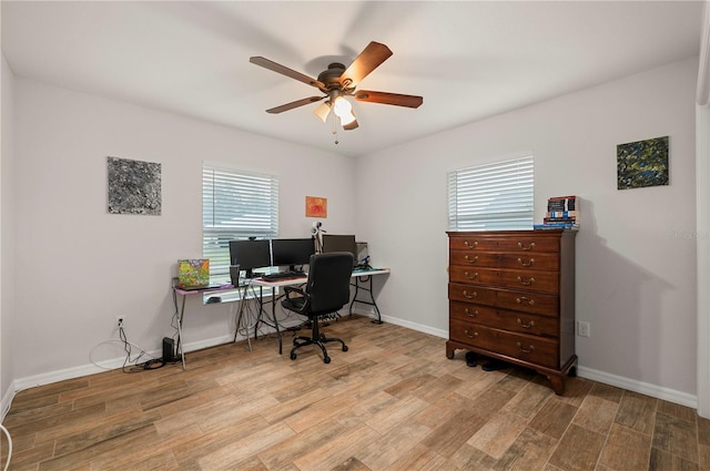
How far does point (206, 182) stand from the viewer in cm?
352

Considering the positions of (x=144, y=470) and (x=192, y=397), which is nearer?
(x=144, y=470)

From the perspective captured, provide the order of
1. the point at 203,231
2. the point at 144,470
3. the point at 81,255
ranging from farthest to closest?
the point at 203,231 > the point at 81,255 > the point at 144,470

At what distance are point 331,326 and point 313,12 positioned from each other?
357cm

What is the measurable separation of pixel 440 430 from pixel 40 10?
3479 mm

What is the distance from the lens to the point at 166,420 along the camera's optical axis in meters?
2.09

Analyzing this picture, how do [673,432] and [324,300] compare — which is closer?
[673,432]

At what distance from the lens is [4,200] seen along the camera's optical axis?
2.24m

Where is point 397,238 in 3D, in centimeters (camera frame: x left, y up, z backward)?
(-60, -5, -434)

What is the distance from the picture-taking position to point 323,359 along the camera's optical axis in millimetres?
3068

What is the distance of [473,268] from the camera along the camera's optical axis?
2.92 m

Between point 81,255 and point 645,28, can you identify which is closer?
point 645,28

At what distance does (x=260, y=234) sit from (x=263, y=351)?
1452mm

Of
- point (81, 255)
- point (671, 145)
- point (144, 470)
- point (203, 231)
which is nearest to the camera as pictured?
point (144, 470)

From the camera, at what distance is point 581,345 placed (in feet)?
8.97

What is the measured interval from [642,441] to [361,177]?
4094 mm

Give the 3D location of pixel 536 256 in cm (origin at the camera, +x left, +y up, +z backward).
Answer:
(-149, -17, -252)

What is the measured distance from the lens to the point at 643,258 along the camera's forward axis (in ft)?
8.00

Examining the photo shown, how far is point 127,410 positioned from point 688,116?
15.1 feet

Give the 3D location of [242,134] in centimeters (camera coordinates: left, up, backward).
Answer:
(138, 123, -375)

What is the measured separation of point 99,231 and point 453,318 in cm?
346

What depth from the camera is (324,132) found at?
3811 millimetres

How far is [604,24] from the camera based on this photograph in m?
1.89
